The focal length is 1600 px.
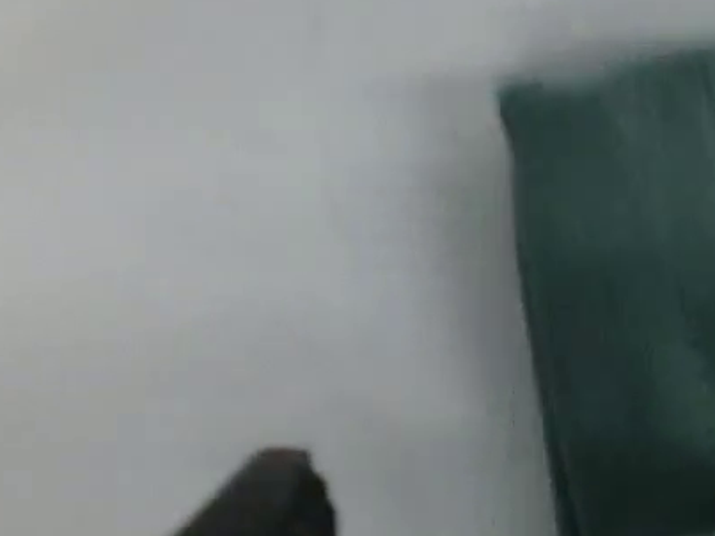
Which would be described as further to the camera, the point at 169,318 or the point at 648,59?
the point at 169,318

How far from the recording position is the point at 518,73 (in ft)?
0.52

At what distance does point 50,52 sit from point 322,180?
34 mm

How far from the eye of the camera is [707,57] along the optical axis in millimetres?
151

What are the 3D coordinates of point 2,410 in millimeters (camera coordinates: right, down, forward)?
(-39, 16, 190)

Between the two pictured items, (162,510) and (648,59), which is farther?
(162,510)

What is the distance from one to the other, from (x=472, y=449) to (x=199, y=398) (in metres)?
0.03

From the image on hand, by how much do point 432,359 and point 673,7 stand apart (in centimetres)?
4.5

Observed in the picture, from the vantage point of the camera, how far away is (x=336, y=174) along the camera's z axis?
169 mm

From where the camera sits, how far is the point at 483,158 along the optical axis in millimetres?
162

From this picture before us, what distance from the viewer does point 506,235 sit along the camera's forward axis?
0.16m

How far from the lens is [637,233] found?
155 mm

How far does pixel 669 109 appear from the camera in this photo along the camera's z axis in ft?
0.50

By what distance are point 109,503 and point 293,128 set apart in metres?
0.05

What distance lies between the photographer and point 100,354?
0.602 feet

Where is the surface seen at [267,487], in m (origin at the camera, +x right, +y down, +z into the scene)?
(-0.006, 0.014, 0.109)

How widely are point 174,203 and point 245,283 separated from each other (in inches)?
0.46

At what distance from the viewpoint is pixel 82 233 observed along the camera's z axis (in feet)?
0.59

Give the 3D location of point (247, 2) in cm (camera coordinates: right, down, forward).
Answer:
(-1.1, -2.8, 16.8)
